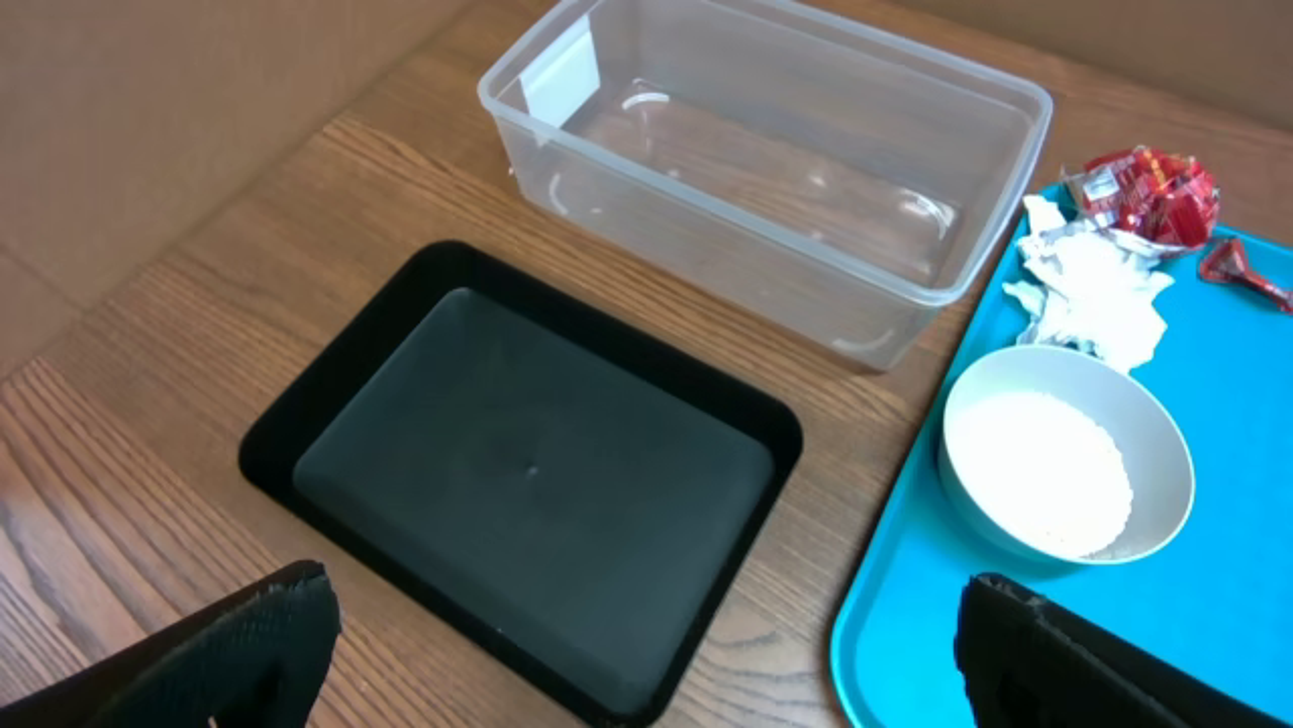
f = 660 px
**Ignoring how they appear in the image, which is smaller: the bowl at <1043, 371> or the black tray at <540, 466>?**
the bowl

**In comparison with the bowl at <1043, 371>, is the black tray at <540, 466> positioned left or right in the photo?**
left

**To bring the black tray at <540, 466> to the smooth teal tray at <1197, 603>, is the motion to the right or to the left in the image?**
right

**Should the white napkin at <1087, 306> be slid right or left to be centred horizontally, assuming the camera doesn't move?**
left

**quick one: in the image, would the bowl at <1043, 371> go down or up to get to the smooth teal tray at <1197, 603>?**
down

